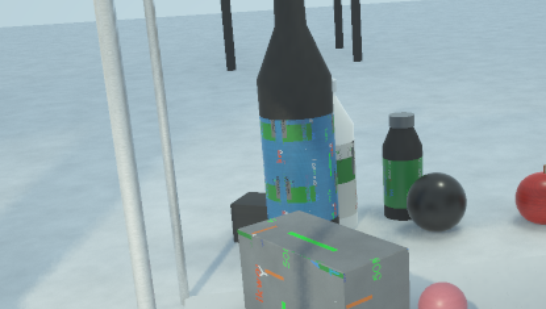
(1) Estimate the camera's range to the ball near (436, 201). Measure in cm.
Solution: 79.6
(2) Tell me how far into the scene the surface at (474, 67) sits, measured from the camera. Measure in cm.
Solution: 200.9
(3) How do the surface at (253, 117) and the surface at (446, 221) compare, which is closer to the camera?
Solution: surface at (446, 221)
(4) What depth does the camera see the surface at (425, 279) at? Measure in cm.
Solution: 69.5
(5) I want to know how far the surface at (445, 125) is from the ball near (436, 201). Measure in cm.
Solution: 58.3
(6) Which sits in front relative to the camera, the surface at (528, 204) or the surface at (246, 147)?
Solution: surface at (528, 204)
